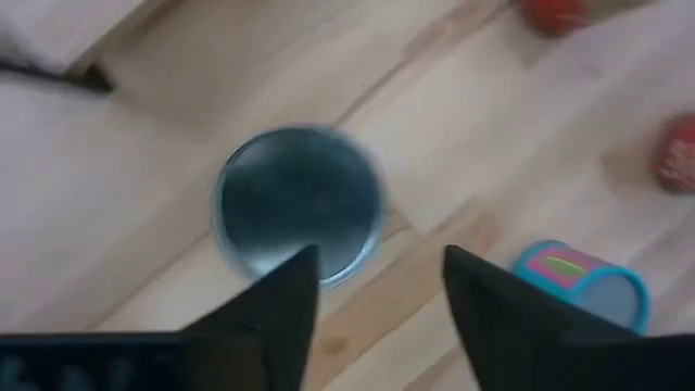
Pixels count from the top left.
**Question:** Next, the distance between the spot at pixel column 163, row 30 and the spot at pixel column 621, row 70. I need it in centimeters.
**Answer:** It's about 31.7 centimeters.

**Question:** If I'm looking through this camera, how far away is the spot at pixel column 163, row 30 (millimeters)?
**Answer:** 205 millimeters, roughly.

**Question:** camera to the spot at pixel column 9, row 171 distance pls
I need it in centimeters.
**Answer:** I'd say 20.5 centimeters.

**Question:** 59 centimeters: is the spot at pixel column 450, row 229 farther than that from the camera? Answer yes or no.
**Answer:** No.

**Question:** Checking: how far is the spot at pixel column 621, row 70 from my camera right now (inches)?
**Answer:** That's 10.2 inches.

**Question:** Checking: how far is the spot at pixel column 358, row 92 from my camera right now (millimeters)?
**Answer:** It's about 230 millimeters away.

